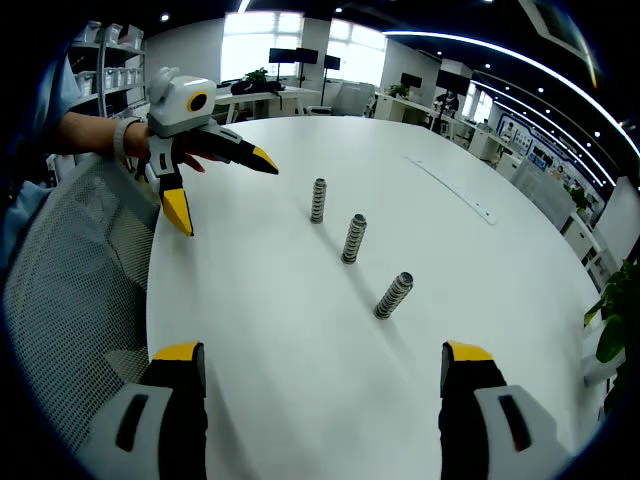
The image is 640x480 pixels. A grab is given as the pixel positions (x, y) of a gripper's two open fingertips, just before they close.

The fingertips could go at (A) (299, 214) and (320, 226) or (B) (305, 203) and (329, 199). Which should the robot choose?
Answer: B

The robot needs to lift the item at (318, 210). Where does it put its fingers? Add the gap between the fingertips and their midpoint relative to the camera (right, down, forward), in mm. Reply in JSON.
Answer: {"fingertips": [[306, 199], [331, 205]], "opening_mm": 32, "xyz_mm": [-7, -57, 259]}

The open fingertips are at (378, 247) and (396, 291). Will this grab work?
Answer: No

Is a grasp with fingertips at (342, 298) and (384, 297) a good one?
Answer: No

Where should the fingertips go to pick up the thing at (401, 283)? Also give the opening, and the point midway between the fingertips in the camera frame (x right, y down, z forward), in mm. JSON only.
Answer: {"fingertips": [[375, 285], [410, 310]], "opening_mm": 39, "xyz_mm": [61, 44, 176]}

